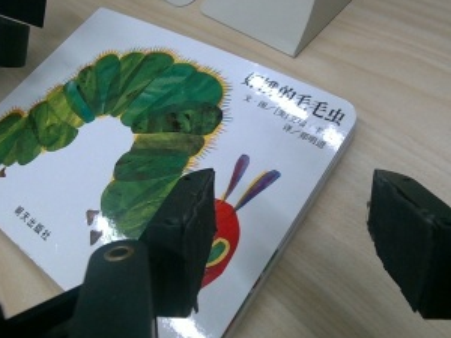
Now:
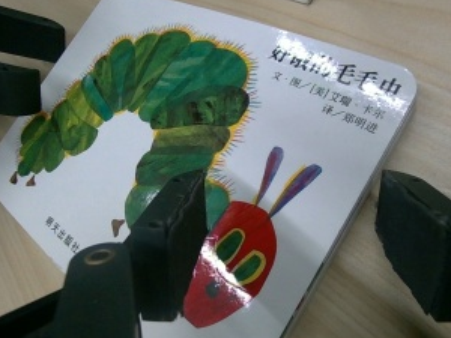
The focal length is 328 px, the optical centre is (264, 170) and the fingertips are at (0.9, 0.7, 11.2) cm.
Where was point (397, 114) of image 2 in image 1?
[341, 135]
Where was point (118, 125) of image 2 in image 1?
[98, 127]
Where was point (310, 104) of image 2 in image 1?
[273, 123]
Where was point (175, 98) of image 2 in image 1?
[156, 108]
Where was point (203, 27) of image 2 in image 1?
[186, 53]
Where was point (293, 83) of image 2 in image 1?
[261, 105]
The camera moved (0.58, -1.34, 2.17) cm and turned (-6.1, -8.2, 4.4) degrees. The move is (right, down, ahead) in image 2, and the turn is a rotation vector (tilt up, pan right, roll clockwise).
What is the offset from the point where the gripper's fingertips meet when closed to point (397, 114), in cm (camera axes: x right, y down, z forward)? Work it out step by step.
Match in image 1: (341, 135)
Lens distortion: small
Corrected for the turn = (341, 135) rotated by (6.1, 8.2, -4.4) degrees = (390, 89)
Parallax in y = 89 - 114 = -25 px
Pixels from centre = 89 - 170 = -81 px
Depth = (focal length * move down - pixels from centre * move ahead) / parallax = (328 * (-1.34) - (-81) * 2.17) / (-25) = (-439.52 - (-175.77)) / (-25) = -263.75 / (-25) = 10.6 cm
Right of the camera = (x - centre x) * depth / focal length = (397 - 264) * 10.6 / 328 = 4.3 cm
Down from the camera = (y - centre y) * depth / focal length = (114 - 170) * 10.6 / 328 = -1.8 cm
Offset = (right, down, depth) - fingertips = (4.3, -1.8, 10.6) - (0.9, 0.7, 11.2) = (3.4, -2.5, -0.6) cm
Between the fingers? no
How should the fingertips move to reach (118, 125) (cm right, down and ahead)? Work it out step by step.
Match in image 1: (98, 127)
Lens distortion: small
Corrected for the turn = (98, 127) rotated by (6.1, 8.2, -4.4) degrees = (147, 105)
Parallax in x = 147 - 118 = 29 px
Pixels from centre = 147 - 264 = -117 px
Depth = (focal length * move right - pixels from centre * move ahead) / parallax = (328 * 0.58 - (-117) * 2.17) / 29 = (190.24 - (-253.89)) / 29 = 444.13 / 29 = 15.3 cm
Right of the camera = (x - centre x) * depth / focal length = (118 - 264) * 15.3 / 328 = -6.8 cm
Down from the camera = (y - centre y) * depth / focal length = (125 - 170) * 15.3 / 328 = -2.1 cm
Offset = (right, down, depth) - fingertips = (-6.8, -2.1, 15.3) - (0.9, 0.7, 11.2) = (-7.7, -2.8, 4.1) cm
Between the fingers? no
